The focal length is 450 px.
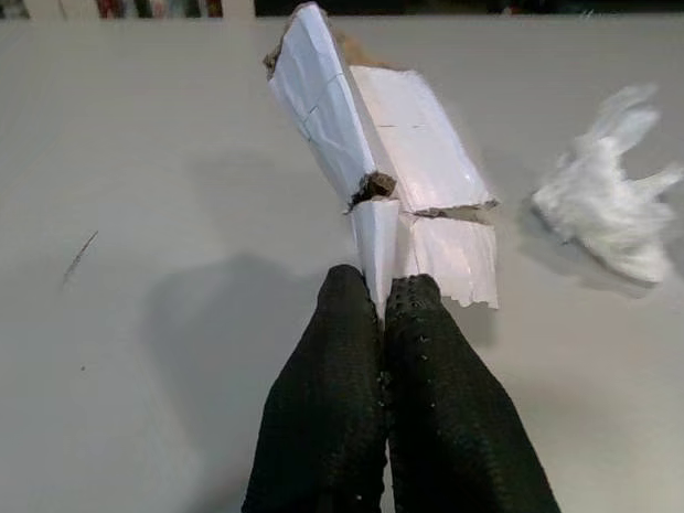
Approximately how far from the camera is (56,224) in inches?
7.82

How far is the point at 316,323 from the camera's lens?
0.07 m

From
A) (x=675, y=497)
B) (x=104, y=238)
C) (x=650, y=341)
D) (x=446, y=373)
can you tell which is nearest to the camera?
(x=446, y=373)

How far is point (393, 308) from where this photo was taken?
0.265ft

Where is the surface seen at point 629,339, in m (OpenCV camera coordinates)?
(0.098, 0.028, 0.152)

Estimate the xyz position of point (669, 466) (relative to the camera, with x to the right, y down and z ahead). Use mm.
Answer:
(87, 56, 120)

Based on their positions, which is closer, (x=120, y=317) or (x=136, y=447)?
(x=136, y=447)

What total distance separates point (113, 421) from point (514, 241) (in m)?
0.16

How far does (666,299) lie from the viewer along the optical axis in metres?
0.17

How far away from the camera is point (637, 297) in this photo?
0.17 meters

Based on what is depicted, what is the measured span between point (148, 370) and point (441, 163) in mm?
110

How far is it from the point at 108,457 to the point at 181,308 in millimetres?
53

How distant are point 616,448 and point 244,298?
12.4 centimetres

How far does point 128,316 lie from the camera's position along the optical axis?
0.16 metres

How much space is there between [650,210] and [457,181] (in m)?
0.10

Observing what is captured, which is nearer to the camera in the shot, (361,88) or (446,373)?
(446,373)

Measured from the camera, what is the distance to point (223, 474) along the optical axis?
0.383 ft

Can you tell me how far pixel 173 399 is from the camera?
13.3cm

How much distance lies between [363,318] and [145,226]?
0.507 ft

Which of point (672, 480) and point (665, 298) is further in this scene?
point (665, 298)

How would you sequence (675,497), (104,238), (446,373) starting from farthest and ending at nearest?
(104,238), (675,497), (446,373)

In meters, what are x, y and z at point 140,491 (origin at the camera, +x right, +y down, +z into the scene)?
(-0.051, 0.059, 0.114)

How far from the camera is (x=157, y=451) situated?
0.12 metres
